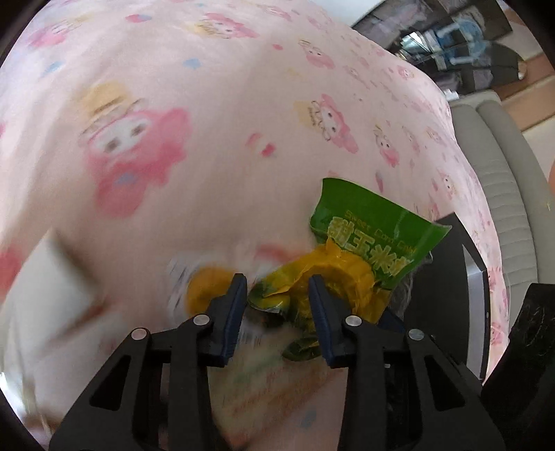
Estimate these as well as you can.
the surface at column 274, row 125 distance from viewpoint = 16.7 cm.
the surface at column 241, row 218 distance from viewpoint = 12.9 cm.
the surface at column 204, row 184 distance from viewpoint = 12.2 cm.
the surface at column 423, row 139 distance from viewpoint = 46.5 cm.
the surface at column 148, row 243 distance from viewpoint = 9.6 cm.
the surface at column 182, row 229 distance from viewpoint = 10.8 cm.
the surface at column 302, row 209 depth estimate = 16.0 cm.
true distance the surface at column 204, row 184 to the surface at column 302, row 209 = 7.4 cm.
